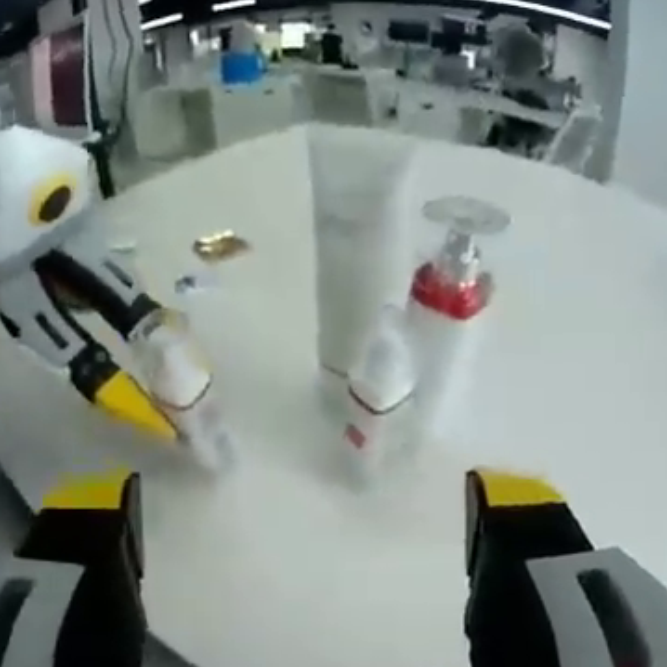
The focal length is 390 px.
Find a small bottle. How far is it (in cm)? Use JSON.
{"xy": [378, 420], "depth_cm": 19.0}
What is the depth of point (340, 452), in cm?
25.8
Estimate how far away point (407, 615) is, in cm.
16.1
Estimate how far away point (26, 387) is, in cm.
30.3
